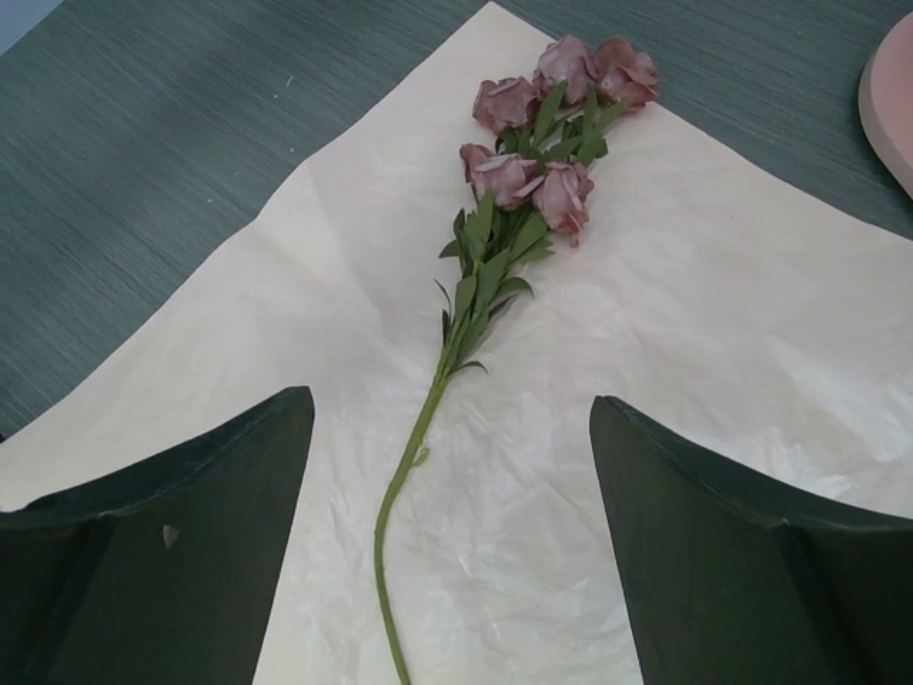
Distance from the claw tips to the stem is estimated at 0.20 metres.
The gap from the gripper tips to the paper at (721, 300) is around 0.27 metres.
